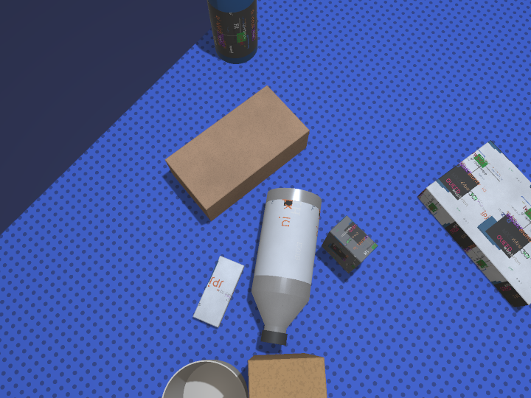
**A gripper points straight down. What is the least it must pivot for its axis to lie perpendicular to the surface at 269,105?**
0 degrees

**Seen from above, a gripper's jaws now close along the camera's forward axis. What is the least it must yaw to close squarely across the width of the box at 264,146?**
40 degrees

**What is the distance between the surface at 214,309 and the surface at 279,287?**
4.0 in

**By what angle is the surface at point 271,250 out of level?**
33 degrees

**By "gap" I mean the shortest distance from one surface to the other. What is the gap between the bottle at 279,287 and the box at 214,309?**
0.8 in

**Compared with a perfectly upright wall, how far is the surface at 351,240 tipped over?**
90 degrees

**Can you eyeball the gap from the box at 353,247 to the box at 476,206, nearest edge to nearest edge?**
4.4 in

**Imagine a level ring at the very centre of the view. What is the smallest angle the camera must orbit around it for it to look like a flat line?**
73 degrees

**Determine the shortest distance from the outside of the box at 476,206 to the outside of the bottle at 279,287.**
5.3 in

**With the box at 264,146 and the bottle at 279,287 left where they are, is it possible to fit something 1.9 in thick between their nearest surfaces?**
No

